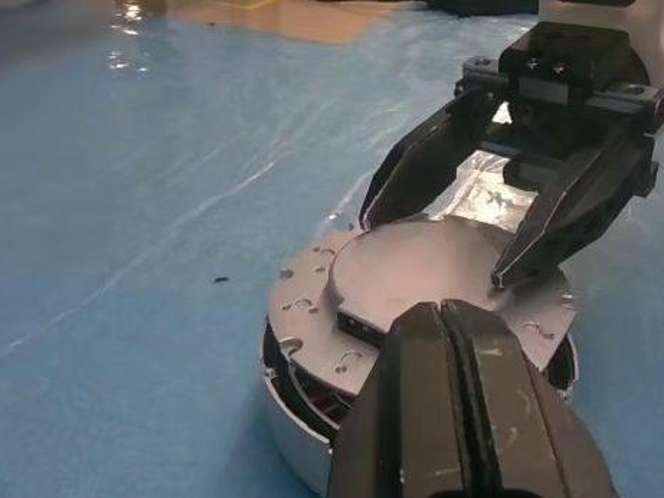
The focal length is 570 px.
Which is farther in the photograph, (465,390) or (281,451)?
(281,451)

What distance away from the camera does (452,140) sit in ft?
0.698

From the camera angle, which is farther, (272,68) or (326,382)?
(272,68)

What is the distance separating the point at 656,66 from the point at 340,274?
0.436 feet

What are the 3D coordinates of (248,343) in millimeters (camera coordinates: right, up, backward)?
(-31, -36, -215)

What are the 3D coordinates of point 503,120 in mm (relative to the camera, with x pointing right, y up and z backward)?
(69, 52, -223)

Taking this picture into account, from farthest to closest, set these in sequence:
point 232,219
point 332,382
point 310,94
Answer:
point 310,94, point 232,219, point 332,382

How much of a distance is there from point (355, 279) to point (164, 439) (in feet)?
0.258

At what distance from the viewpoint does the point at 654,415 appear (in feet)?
0.657

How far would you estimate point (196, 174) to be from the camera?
0.328 meters

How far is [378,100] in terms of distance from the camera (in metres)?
0.449

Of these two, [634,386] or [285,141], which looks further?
[285,141]

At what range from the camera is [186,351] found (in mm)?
210

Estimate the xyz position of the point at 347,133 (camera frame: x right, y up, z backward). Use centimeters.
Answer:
(1.2, 7.9, -39.2)

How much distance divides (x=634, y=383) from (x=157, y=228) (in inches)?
8.81

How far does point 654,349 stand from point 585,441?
0.667 ft

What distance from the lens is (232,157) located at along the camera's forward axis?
34.8cm

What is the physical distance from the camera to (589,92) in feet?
0.600

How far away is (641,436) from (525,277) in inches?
3.45

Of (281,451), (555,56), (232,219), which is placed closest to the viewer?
(281,451)

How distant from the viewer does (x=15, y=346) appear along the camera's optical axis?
0.687 feet

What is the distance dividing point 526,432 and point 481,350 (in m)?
0.014

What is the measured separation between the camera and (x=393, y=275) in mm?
167
